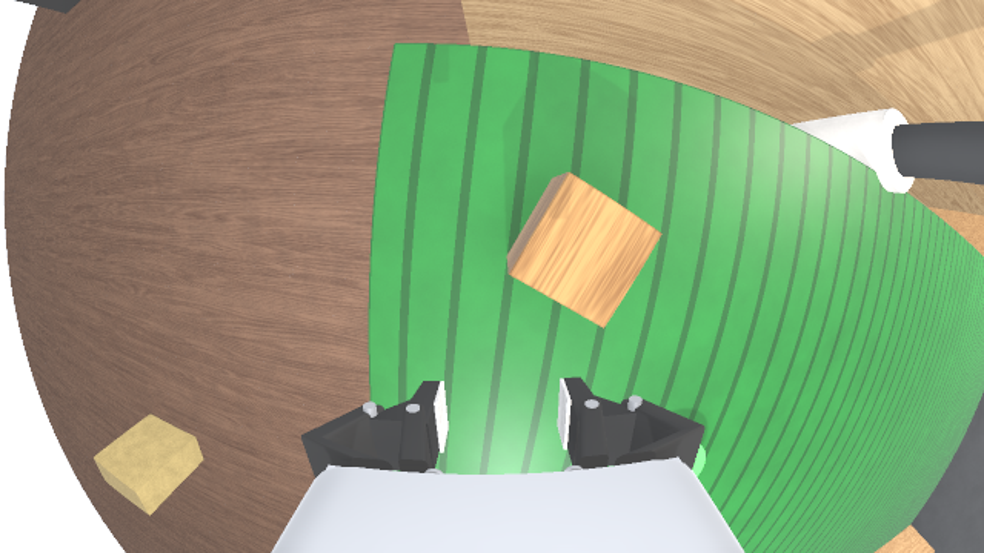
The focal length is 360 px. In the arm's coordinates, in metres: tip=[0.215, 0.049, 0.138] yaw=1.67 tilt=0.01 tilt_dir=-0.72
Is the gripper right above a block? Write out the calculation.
Block: pixel (581, 248)
Spot straight below the gripper: (501, 315)
Error right in the image: about 0.040 m
Error up in the image: about 0.053 m
Image right, in the arm's axes = (cos(yaw), sin(yaw)) = (cos(1.67), sin(1.67)) = (-0.099, 0.995)
Image up, in the arm's axes = (-sin(yaw), cos(yaw)) = (-0.995, -0.099)
Move = error right * image right + error up * image up = 0.040 * (-0.099, 0.995) + 0.053 * (-0.995, -0.099) = (-0.057, 0.035) m
Goal = tip + move = (0.215, 0.049) + (-0.057, 0.035) = (0.158, 0.084) m
Length of the move = sqrt((-0.057)^2 + 0.035^2) = 0.067 m
Lined up (within 0.02 m)? 0.067 >= 0.02, so no
